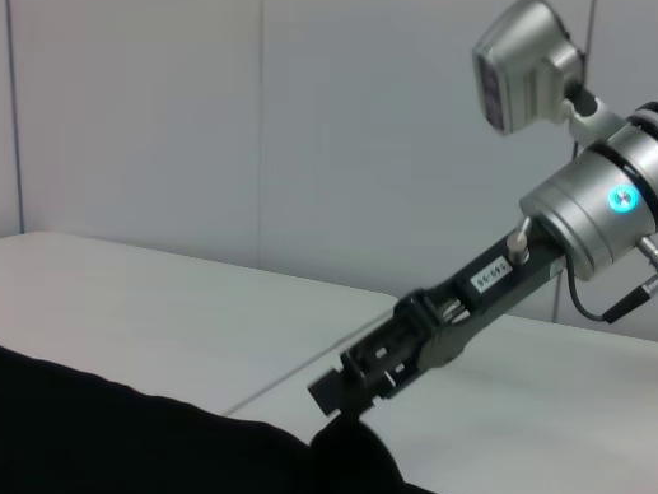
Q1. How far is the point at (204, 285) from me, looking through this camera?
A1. 91.8 cm

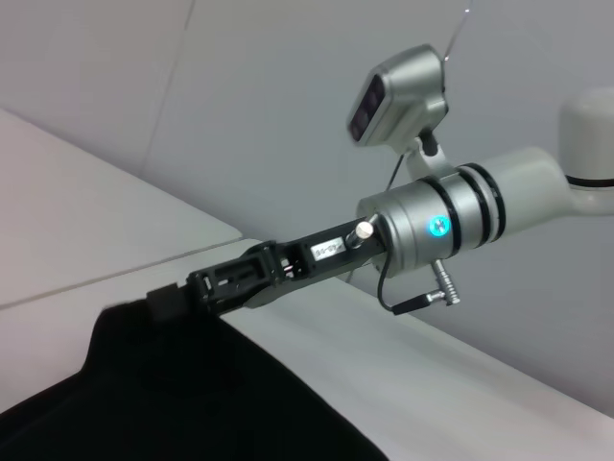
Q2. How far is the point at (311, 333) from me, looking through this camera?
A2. 64.8 cm

